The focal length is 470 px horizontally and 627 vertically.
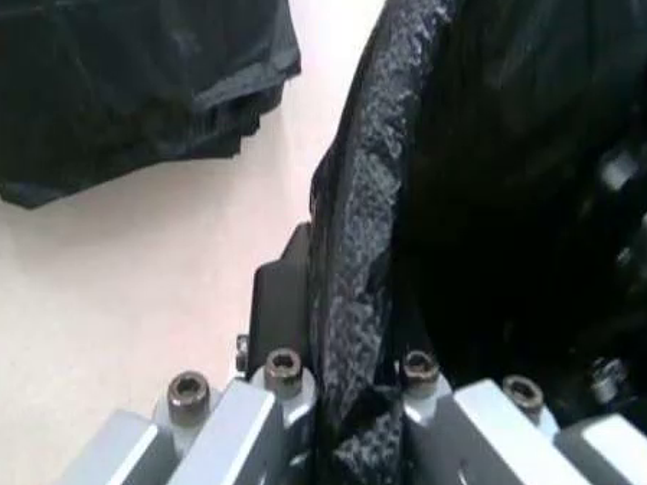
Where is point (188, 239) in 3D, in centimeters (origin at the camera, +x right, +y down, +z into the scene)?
(-14.6, -0.2, 49.0)

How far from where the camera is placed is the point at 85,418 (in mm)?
453

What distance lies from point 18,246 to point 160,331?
0.503 ft

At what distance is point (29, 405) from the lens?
1.376 feet

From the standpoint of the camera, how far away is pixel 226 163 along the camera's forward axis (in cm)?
50.3

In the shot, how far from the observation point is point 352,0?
1.818ft

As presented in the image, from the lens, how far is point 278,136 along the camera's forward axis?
0.533 meters

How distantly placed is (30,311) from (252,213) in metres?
0.238

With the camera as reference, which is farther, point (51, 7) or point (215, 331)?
point (215, 331)

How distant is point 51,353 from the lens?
0.424 m

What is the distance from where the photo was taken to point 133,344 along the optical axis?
0.472m

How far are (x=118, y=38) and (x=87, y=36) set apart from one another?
0.024 metres

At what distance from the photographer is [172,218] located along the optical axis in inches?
18.71

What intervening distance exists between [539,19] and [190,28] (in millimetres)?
324

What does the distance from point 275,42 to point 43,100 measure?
0.700ft

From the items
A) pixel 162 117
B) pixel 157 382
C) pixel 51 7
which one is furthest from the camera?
pixel 157 382

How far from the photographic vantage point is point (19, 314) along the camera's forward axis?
40.2 cm

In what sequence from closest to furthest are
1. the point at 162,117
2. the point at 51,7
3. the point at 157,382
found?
the point at 51,7, the point at 162,117, the point at 157,382

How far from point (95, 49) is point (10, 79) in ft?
0.211

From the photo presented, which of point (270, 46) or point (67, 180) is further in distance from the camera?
point (270, 46)

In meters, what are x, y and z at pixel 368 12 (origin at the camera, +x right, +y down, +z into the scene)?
(0.052, -0.208, 0.570)

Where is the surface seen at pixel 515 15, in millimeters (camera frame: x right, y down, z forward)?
(54, -48, 138)
